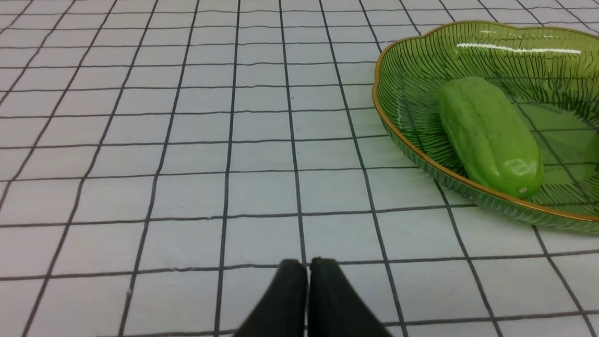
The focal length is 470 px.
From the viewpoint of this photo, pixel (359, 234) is 29 cm away.
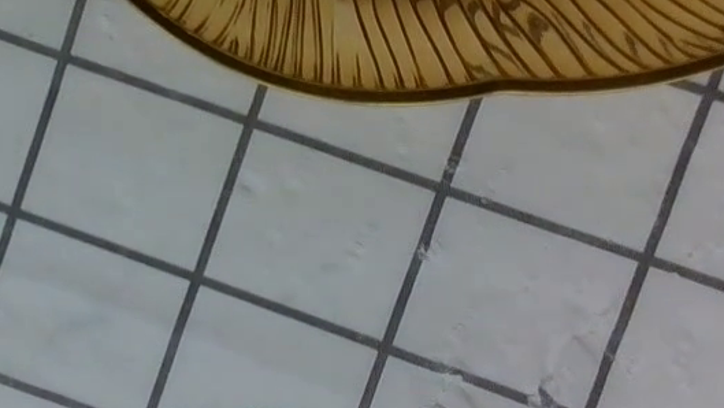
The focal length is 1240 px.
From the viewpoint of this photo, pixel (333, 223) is 30 cm away.
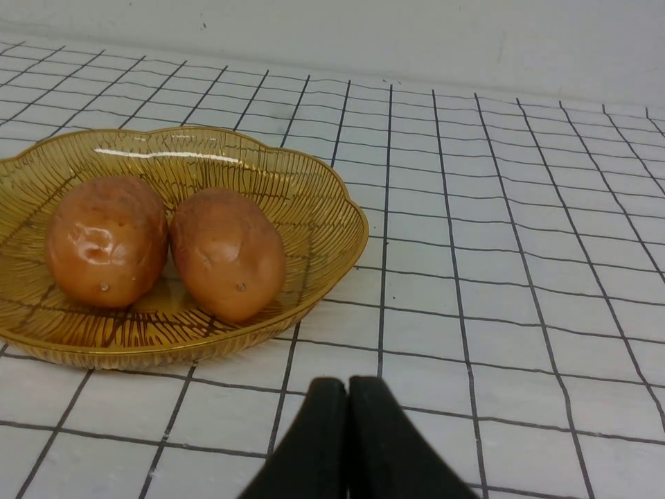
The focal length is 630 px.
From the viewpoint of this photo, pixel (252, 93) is 67 cm away.
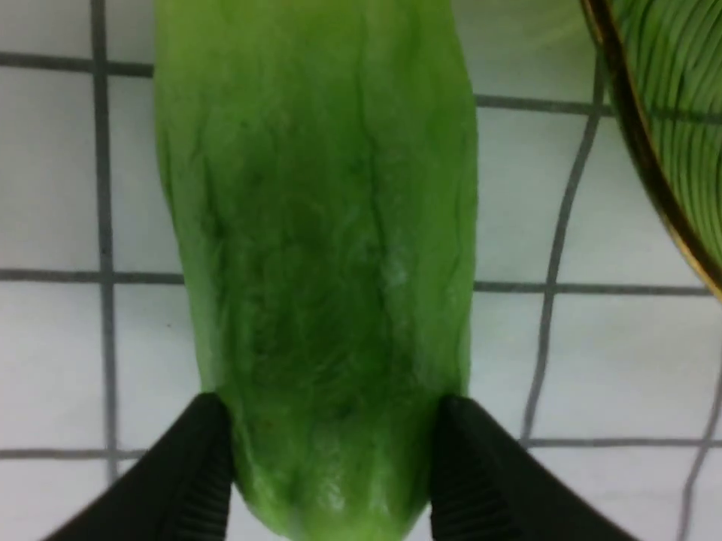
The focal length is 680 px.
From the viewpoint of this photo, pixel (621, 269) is 16 cm away.
